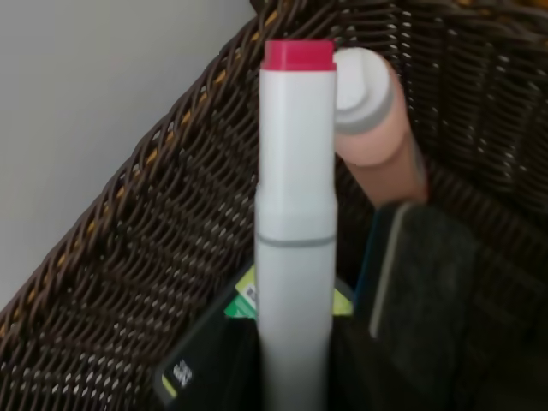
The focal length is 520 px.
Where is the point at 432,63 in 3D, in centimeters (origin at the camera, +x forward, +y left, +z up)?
(23.4, -6.9, 6.5)

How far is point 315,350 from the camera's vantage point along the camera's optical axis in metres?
0.108

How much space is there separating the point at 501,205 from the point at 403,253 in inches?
2.99

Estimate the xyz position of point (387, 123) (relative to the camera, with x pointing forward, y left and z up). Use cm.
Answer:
(18.5, -3.9, 3.0)

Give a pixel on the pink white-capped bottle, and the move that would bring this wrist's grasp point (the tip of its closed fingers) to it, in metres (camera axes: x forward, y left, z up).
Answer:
(377,128), offset (0.060, -0.031, 0.058)

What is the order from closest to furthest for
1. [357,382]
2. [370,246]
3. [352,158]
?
[357,382] → [352,158] → [370,246]

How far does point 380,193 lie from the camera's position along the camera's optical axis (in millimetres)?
225

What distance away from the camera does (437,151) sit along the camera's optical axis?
0.275 metres

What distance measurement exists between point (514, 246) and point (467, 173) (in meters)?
0.042

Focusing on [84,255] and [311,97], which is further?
[84,255]

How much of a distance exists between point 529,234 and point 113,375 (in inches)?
8.76

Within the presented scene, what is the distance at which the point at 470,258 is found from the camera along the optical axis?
0.230 metres

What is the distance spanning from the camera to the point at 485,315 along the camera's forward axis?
24.4cm

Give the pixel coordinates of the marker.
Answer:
(295,215)

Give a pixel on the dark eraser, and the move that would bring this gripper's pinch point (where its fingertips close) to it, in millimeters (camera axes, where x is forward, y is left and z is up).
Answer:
[419, 283], offset (94, -56, -1)

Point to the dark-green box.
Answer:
(206, 360)

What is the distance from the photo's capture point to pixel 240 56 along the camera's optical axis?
23.1 cm

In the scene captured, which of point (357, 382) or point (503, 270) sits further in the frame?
point (503, 270)

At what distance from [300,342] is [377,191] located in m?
0.126

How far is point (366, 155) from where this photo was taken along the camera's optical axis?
19.3 cm

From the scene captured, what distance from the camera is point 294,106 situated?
0.093 m
